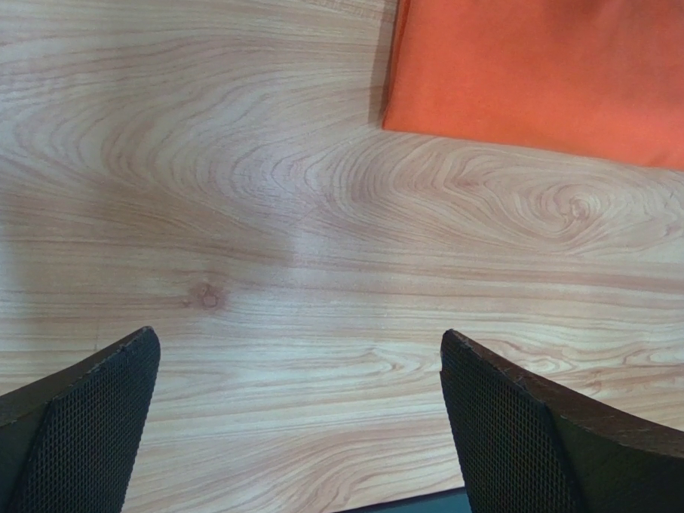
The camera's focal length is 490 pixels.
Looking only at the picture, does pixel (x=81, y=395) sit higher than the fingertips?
No.
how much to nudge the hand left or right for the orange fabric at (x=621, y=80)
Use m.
It comes to 0.147 m to the right.
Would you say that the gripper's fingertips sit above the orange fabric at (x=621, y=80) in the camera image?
No.
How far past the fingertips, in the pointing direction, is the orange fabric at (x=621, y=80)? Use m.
0.133 m forward.
